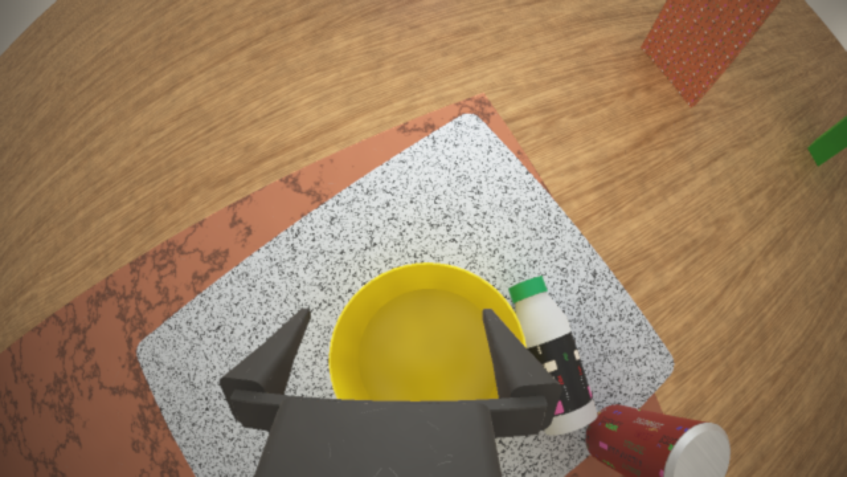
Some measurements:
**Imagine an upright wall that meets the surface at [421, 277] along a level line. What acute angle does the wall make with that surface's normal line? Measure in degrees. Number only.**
86

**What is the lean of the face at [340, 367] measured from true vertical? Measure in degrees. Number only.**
2

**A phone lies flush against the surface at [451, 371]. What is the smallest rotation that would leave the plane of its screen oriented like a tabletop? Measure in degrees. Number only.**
0

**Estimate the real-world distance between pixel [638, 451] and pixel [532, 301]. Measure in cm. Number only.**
13.6

